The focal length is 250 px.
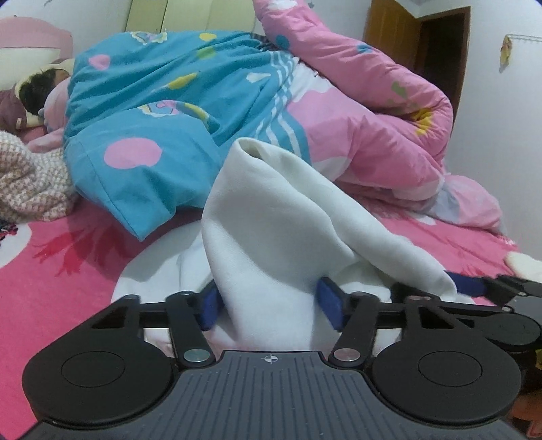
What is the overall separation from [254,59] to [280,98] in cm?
18.8

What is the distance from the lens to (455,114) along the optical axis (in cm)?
147.4

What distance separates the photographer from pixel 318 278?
5.24 inches

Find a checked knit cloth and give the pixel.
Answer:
[30,175]

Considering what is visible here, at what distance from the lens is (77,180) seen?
19.2 centimetres

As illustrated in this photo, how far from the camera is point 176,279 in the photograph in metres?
0.217

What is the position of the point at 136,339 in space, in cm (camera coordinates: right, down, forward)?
(-4.1, 3.5, 6.2)

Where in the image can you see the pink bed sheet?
(50, 280)

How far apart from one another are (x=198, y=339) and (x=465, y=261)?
50.2 centimetres

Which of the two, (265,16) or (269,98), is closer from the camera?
(269,98)

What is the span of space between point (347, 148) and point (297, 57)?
0.387 m

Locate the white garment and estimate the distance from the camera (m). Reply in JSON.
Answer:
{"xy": [271, 216], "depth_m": 0.119}

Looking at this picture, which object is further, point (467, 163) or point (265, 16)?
point (467, 163)

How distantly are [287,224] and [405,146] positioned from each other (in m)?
0.381

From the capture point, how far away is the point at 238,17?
139.7cm

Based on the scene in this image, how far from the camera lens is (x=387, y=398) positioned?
43 millimetres

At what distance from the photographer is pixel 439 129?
0.524m

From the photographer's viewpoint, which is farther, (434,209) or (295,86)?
(434,209)

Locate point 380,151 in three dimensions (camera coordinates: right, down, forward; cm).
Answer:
(18.1, -11.8, 38.6)

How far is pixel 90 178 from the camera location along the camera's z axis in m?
0.188
